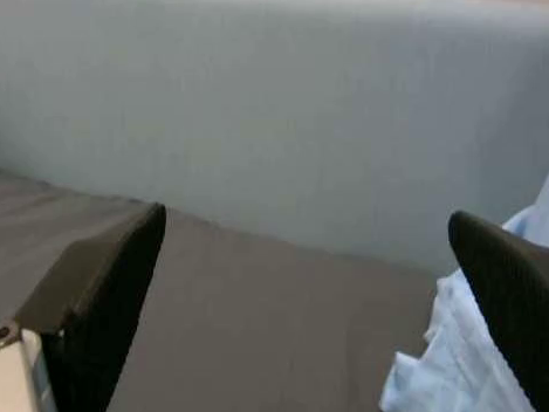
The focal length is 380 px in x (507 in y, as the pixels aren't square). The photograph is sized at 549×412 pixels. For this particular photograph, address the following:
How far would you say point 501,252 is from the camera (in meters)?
0.103

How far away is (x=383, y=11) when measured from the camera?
446 mm

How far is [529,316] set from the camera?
0.304 ft

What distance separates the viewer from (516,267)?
98 millimetres

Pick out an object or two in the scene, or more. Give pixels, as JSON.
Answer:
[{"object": "shirt", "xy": [467, 392]}]

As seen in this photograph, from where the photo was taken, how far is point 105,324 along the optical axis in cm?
9.0

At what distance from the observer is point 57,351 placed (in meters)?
0.076

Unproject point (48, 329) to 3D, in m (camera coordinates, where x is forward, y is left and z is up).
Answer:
(0.076, 0.046, -0.019)

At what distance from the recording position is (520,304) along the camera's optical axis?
0.096m

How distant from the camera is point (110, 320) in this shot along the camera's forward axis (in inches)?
3.62
